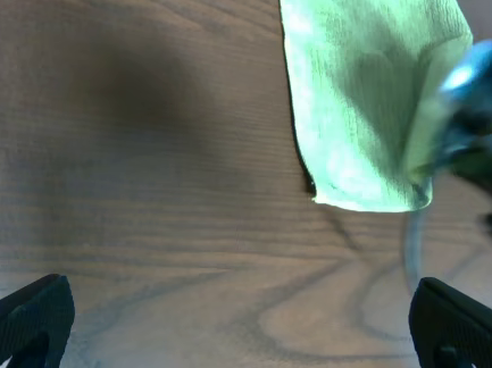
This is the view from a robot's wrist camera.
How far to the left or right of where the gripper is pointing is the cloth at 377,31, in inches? Something like 5.6 in to the right.
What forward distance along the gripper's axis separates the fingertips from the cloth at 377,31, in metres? 0.327 m or so.
